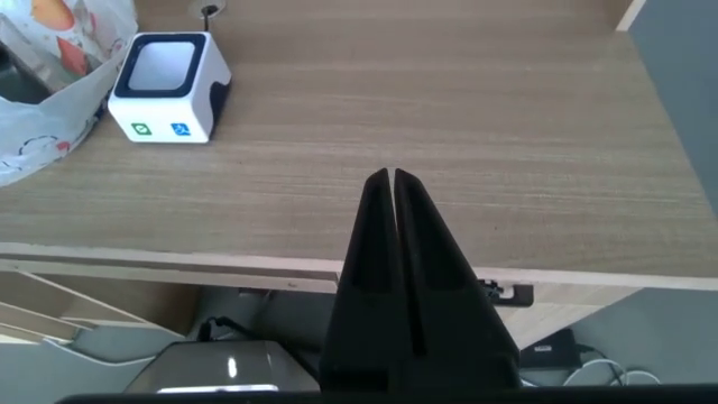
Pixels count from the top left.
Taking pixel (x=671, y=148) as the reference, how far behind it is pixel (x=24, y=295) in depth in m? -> 0.430 metres
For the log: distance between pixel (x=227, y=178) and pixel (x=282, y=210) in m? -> 0.070 metres
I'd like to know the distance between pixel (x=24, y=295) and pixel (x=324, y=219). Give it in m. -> 0.888 metres
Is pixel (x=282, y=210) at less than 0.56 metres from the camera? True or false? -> True
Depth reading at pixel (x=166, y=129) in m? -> 0.379 metres
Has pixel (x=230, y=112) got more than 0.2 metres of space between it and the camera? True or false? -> True
